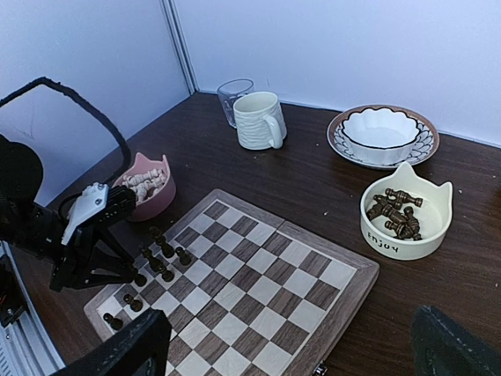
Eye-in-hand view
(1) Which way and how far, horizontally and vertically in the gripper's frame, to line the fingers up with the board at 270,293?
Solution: Left: 2.0 centimetres, then down: 17.2 centimetres.
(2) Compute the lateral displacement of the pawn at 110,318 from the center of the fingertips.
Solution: Left: 21.4 centimetres.
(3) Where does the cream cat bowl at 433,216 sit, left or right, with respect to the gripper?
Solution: Right.
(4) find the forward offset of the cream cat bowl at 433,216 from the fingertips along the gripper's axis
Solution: 26.5 centimetres.
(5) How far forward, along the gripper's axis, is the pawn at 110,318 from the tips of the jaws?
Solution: 12.7 centimetres.
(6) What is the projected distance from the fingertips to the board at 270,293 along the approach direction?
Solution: 17.6 centimetres.
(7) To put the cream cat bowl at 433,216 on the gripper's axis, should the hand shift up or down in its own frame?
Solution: Down.
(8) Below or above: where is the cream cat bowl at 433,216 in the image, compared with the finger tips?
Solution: Above.
